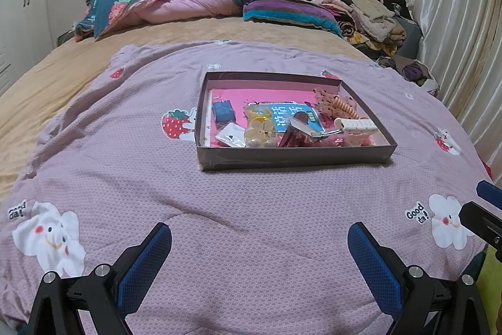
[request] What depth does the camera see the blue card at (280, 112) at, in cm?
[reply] 37.0 cm
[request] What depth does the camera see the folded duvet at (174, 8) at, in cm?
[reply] 91.5 cm
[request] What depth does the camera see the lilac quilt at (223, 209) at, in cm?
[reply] 23.2 cm
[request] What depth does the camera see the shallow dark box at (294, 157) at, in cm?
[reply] 27.2 cm
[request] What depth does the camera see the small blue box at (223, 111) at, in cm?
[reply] 31.8 cm
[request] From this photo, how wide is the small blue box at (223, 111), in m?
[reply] 0.032 m
